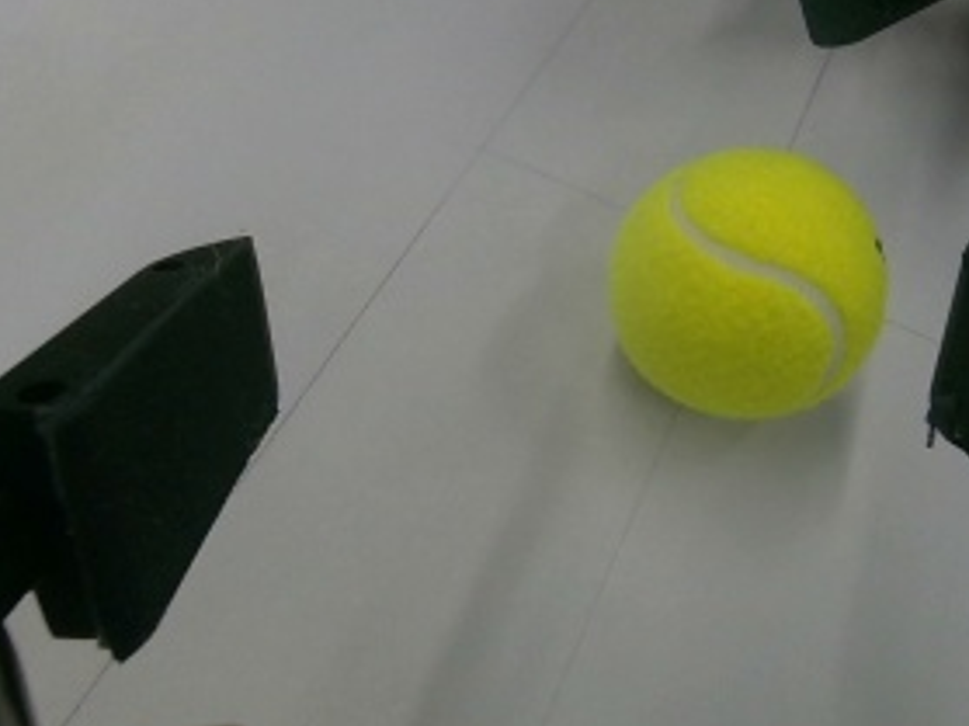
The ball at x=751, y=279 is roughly 6.1 cm across.
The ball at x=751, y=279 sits 15.8 cm from the camera.
